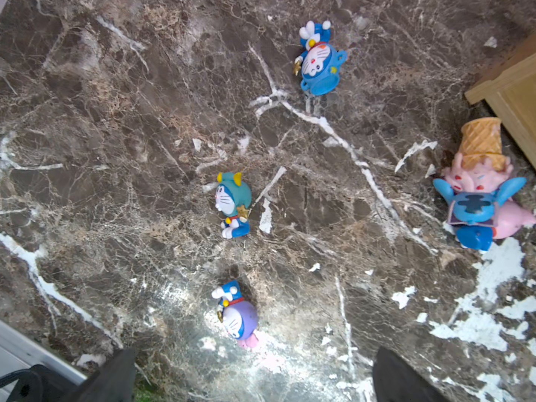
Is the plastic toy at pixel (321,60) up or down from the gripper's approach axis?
up
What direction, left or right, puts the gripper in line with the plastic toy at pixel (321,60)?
right
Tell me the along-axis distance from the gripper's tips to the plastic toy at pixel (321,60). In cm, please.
16
